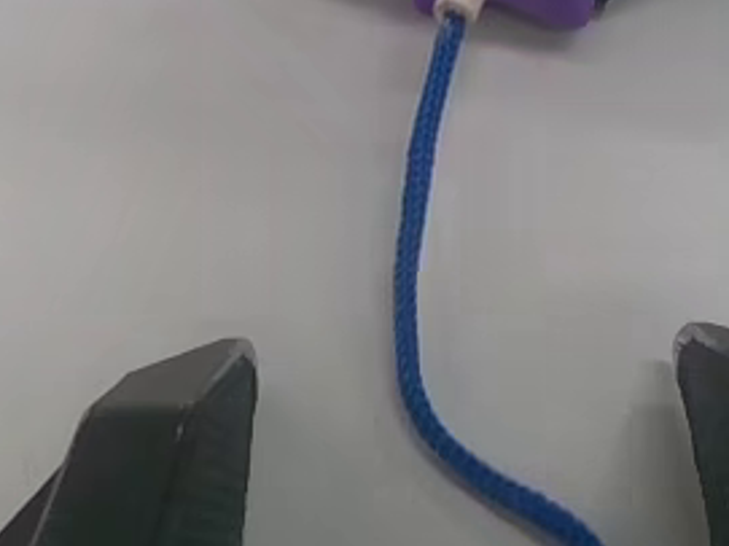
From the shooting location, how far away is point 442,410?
0.348ft

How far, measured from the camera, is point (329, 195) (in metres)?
0.12

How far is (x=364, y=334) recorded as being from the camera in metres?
0.11

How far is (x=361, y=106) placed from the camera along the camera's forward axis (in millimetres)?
129

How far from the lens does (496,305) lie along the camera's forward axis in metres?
0.11

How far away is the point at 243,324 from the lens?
4.35 inches

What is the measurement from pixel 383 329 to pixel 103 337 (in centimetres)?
2.9

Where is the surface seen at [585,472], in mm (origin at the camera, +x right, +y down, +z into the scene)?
(21, 19, 103)

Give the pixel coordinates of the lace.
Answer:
(410, 329)

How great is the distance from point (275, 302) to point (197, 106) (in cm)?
3.0

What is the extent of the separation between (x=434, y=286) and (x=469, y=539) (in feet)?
0.09

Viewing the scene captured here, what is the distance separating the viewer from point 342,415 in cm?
10.5

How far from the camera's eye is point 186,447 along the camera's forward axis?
0.234ft

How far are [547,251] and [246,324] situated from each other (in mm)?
34

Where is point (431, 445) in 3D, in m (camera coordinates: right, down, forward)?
(0.006, 0.017, 0.103)
